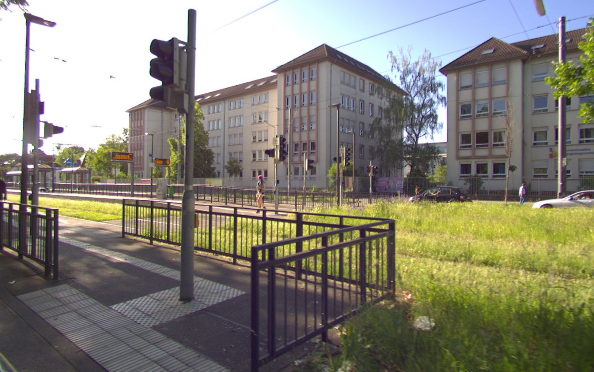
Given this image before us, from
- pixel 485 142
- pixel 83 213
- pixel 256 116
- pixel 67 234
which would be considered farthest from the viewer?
pixel 256 116

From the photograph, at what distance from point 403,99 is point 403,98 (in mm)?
129

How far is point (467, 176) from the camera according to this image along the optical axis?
46.1 metres

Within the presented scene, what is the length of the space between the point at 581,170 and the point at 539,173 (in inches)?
130

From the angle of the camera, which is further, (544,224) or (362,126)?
(362,126)

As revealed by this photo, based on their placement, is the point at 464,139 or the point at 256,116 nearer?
the point at 464,139

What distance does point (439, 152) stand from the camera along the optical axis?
4419cm

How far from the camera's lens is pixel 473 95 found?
4042 cm

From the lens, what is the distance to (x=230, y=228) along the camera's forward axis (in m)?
10.6

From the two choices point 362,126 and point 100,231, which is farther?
point 362,126

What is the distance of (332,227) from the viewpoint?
9.45 m

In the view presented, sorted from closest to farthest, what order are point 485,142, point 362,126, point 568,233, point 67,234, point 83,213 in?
1. point 67,234
2. point 568,233
3. point 83,213
4. point 485,142
5. point 362,126

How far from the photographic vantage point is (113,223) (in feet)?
40.3

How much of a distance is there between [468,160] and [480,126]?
3.72 m

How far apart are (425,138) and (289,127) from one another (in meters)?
18.3

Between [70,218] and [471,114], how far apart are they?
131 ft

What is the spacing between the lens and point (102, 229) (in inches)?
410

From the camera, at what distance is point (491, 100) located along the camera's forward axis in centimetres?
3956

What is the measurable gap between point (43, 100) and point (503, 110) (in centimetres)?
4131

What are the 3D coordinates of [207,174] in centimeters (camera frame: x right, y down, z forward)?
(-1540, -187, 6203)

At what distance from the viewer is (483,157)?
131 feet

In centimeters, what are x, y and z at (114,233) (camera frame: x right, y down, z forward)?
(-486, 122, 957)

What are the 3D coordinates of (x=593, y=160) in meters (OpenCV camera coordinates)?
(27.68, -2.28, 35.19)
